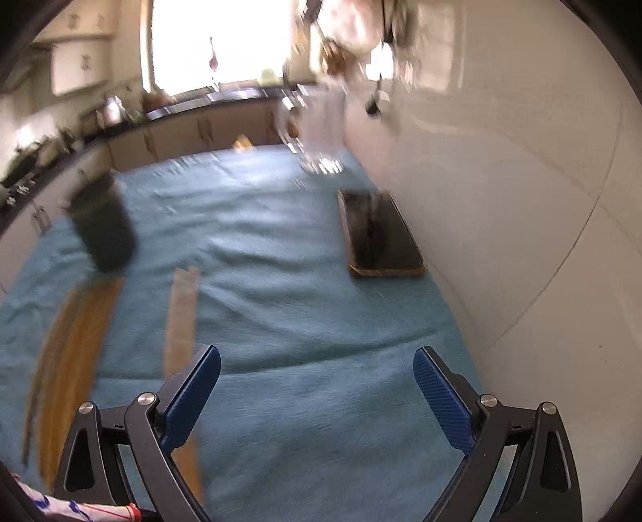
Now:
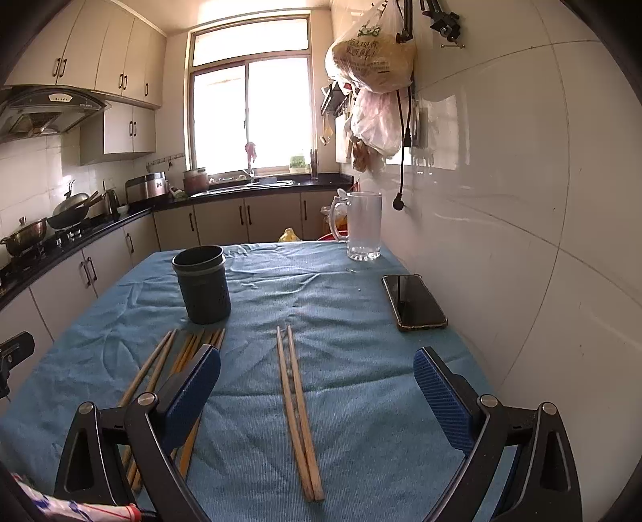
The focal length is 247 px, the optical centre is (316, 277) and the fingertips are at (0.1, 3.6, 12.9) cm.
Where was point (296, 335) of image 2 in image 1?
[203, 281]
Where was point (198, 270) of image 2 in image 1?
[87, 206]
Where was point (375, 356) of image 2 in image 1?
[308, 320]
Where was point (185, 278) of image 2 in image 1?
[77, 217]
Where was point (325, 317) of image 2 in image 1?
[245, 252]
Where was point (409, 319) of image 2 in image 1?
[370, 260]
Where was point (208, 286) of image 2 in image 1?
[98, 224]
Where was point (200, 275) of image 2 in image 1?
[89, 212]
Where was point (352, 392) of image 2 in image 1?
[264, 384]
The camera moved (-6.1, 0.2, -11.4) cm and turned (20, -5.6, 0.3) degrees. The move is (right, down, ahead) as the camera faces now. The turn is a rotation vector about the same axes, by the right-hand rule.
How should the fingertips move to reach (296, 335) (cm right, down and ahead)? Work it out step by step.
Match in image 1: (203, 281)
Lens distortion: too large to triangulate
Depth by eye: about 32.8 cm
Right of the camera = (x - centre x) * depth / focal length = (296 - 316) * 32.8 / 247 = -2.7 cm
Down from the camera = (y - centre y) * depth / focal length = (335 - 277) * 32.8 / 247 = 7.7 cm
Offset = (right, down, depth) - fingertips = (-2.7, 7.7, 32.8) - (0.1, 3.6, 12.9) = (-2.8, 4.1, 19.9) cm
Between the fingers? no
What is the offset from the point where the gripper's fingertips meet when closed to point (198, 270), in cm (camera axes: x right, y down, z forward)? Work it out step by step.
Match in image 1: (87, 206)
Lens distortion: too large to triangulate
Depth by eye: about 30.8 cm
Right of the camera: about -16.0 cm
Down from the camera: about -1.0 cm
Offset = (right, down, depth) - fingertips = (-16.0, -1.0, 30.8) - (0.1, 3.6, 12.9) = (-16.1, -4.6, 17.9) cm
Between the fingers? no
